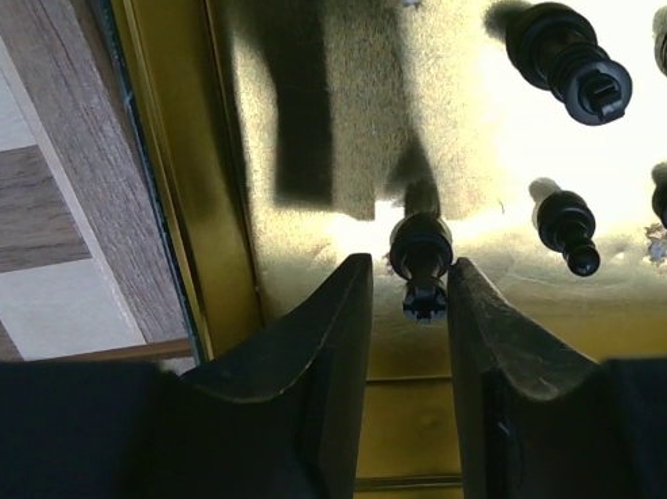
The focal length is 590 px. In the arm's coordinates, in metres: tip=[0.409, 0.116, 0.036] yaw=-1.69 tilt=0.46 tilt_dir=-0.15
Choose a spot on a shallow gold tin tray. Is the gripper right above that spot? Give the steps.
Shallow gold tin tray: at (326, 88)
Going straight down, the gripper lands at: (405, 260)
Offset right in the picture ≈ -0.019 m
Offset up in the picture ≈ 0.043 m
Picture right, in the arm's axes = (cos(yaw), sin(yaw)) = (cos(-1.69), sin(-1.69)) = (-0.119, -0.993)
Picture up, in the arm's axes = (-sin(yaw), cos(yaw)) = (0.993, -0.119)
Move = offset right × picture right + offset up × picture up = -0.019 × (-0.119, -0.993) + 0.043 × (0.993, -0.119) = (0.045, 0.014) m
Goal = tip + move = (0.409, 0.116) + (0.045, 0.014) = (0.454, 0.130) m
Length of the move = √(0.045² + 0.014²) = 0.047 m
Lined up (within 0.02 m)? 0.047 ≥ 0.02, so no
